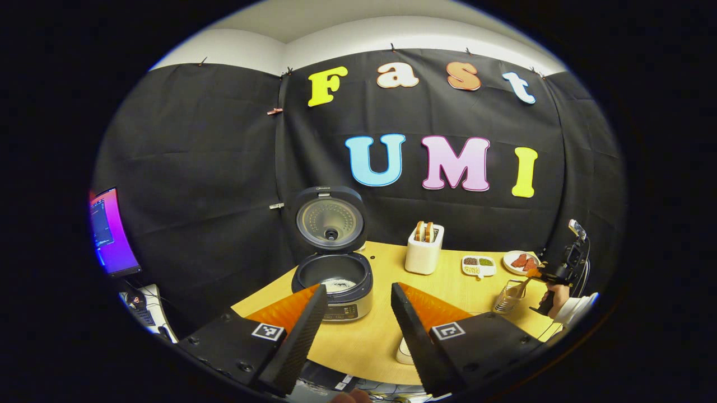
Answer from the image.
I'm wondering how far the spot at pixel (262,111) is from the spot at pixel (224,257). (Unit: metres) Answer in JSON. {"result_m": 1.079}
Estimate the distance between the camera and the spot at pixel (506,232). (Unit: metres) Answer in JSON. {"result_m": 0.742}
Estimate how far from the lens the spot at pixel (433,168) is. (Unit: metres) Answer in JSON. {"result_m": 0.833}
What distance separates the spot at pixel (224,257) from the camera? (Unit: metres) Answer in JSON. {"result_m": 0.751}
